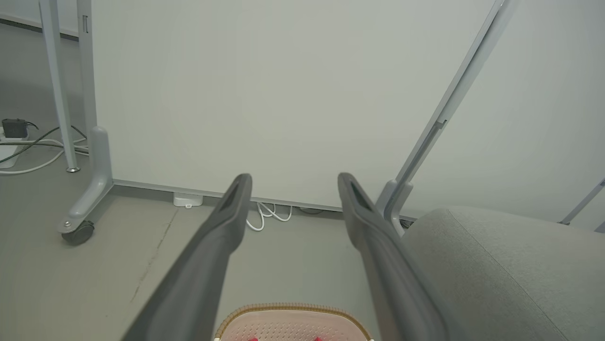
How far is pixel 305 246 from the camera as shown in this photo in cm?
78.8

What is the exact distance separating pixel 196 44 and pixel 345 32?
1.217 ft

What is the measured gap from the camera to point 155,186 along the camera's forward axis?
722 mm

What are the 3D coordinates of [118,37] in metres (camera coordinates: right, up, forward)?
(-0.424, 0.289, 0.510)

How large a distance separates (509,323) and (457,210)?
272mm

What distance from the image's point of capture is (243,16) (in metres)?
0.54

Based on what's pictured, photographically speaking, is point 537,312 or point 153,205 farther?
point 153,205

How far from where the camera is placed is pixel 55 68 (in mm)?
619

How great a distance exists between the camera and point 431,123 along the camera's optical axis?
2.574ft

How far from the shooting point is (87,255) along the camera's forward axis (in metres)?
0.55

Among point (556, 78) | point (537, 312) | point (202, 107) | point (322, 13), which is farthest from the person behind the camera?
point (556, 78)

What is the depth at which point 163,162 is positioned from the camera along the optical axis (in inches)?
27.02

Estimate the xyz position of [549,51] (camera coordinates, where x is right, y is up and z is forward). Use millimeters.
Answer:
(789, 356, 691)

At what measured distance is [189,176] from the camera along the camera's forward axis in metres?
0.73

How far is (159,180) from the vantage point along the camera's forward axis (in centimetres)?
71.4

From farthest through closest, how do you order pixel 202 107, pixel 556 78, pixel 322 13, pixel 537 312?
pixel 556 78 → pixel 202 107 → pixel 322 13 → pixel 537 312

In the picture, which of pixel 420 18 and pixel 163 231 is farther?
pixel 163 231

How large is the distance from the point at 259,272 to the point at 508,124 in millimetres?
999

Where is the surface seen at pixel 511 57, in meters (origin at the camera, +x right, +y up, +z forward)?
(0.648, 0.329, 0.690)

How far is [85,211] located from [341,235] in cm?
79.0

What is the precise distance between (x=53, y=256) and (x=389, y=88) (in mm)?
983

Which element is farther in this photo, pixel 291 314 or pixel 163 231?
pixel 163 231

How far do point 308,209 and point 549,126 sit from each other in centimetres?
99.2
